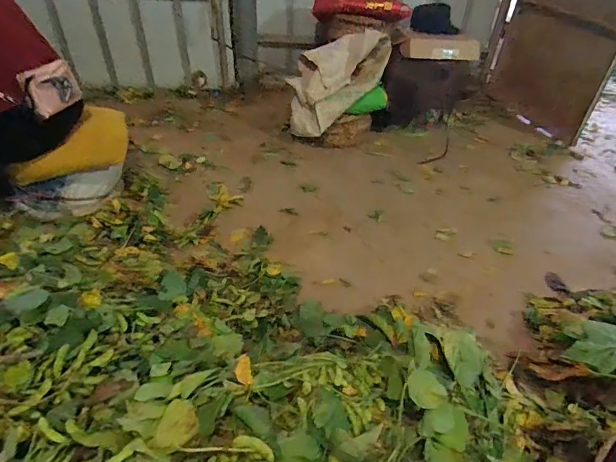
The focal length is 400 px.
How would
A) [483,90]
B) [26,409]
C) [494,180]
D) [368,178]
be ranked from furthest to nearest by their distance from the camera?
[483,90]
[368,178]
[494,180]
[26,409]

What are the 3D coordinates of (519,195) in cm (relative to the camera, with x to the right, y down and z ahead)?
(87.1, -14.8, 161.4)

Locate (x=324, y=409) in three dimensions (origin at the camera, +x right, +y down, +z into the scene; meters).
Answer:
(0.024, 0.254, 0.573)

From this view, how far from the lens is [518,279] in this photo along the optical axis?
1189 mm

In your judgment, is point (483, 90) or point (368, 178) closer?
point (368, 178)

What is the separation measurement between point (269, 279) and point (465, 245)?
671 millimetres

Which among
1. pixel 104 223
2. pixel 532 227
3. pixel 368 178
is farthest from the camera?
pixel 368 178

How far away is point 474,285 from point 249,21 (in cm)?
160.3

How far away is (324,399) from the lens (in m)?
0.594

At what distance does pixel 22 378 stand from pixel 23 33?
105.7 cm

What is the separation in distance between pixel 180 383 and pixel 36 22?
5.871 ft

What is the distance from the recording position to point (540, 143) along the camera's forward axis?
1885 millimetres

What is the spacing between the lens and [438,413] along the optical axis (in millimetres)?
640

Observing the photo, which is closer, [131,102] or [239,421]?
[239,421]

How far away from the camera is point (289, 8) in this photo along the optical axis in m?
1.964

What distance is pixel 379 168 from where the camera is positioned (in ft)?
6.193

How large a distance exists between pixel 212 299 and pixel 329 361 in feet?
1.273

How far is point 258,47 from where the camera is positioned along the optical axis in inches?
79.59

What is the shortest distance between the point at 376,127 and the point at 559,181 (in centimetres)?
83.2

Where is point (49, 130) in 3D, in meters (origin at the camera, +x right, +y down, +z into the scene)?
(-0.881, -0.343, 1.421)

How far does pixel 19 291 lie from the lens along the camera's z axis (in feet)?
2.458

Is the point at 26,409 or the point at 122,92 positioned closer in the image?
the point at 26,409

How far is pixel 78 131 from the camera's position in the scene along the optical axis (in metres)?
1.296
